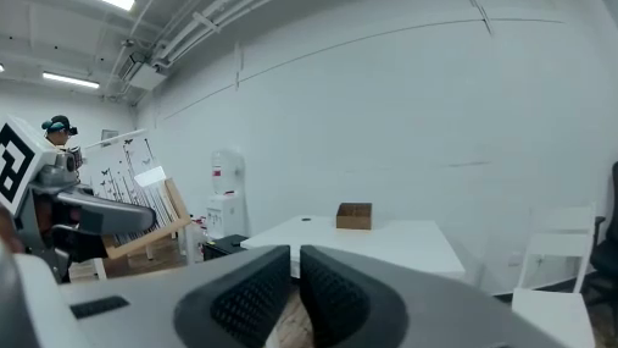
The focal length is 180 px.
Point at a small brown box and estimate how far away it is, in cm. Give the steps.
Pixel: (354, 215)
Opposite edges: (335, 216), (371, 216)
Apparent span = 371 - 335 = 36 px
Real span ≈ 20.4 cm
Distance = focal length × real span / apparent span = 180 × 20.4 / 36 = 102.0 cm
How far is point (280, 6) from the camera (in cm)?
188.0
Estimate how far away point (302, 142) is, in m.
1.614
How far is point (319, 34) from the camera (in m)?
1.592
